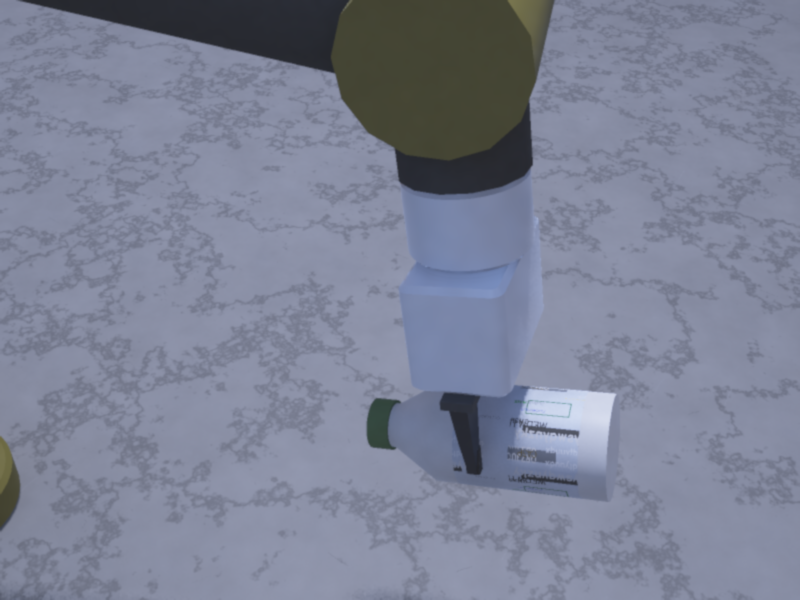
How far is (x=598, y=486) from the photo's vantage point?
492mm

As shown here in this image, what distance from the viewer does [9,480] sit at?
69.8 centimetres

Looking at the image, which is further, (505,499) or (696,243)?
(696,243)

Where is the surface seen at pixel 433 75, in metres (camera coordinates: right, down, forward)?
(0.014, -0.095, 0.391)

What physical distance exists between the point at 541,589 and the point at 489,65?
1.405 feet

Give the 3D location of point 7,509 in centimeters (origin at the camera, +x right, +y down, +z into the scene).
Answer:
(-29.5, 15.8, 69.8)

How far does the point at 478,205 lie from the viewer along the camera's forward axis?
434mm

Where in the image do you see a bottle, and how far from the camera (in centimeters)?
(512,440), 50.2 centimeters

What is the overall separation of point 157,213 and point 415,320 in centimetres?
64.0

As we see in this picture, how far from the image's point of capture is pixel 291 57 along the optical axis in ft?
1.373

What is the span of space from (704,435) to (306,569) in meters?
0.359

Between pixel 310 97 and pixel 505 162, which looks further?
pixel 310 97

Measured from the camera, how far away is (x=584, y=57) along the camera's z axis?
53.92 inches

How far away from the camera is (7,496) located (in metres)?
0.696

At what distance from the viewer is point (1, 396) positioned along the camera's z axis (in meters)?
0.804

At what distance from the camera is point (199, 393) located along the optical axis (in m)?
0.815

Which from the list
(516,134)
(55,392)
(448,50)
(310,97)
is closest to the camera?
(448,50)

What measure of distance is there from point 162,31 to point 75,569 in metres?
0.426
